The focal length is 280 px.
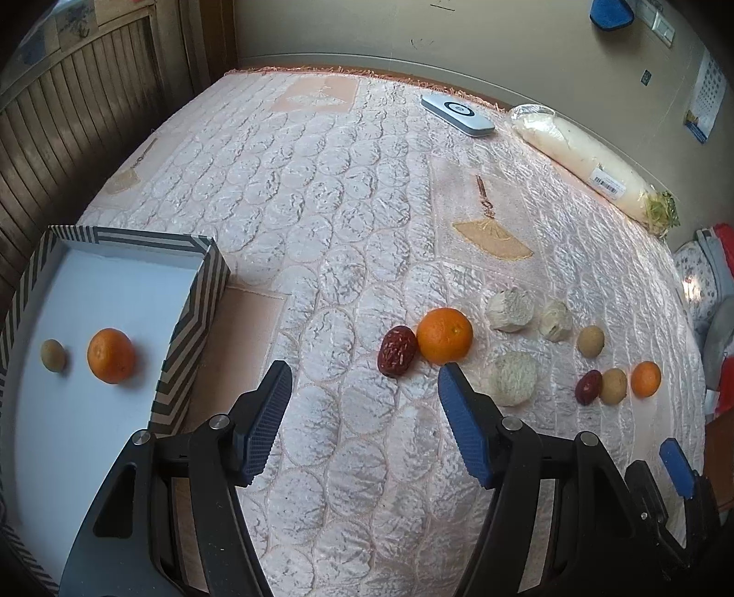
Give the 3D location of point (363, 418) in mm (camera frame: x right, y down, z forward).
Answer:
(-2, 64, 142)

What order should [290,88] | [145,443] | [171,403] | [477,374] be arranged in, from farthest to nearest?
[290,88] > [477,374] > [171,403] > [145,443]

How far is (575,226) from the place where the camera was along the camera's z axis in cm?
24.9

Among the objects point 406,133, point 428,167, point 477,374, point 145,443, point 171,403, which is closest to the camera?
point 145,443

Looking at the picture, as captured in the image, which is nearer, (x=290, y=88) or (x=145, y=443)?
(x=145, y=443)

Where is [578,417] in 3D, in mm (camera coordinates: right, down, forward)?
(153, 85, 150)

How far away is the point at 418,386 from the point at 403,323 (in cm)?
3.9

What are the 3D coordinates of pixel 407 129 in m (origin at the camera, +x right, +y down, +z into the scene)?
(0.047, -0.194, 0.283)

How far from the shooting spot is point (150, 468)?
4.9 centimetres

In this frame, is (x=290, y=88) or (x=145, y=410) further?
(x=290, y=88)

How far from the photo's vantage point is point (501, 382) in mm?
142

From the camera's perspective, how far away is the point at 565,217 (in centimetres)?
25.0

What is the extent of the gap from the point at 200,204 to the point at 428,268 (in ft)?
0.62

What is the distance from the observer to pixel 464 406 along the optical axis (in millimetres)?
85

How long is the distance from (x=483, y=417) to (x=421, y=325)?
0.260ft

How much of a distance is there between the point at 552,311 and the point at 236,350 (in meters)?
0.21

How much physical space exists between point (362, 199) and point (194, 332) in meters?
0.16

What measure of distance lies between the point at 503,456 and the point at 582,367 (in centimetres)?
16.6

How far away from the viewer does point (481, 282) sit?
0.19 metres

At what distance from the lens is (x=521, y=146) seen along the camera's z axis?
0.31 metres

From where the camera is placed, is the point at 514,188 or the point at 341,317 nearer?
the point at 341,317

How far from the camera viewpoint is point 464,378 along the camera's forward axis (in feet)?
0.33

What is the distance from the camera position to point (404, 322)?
17.0 centimetres
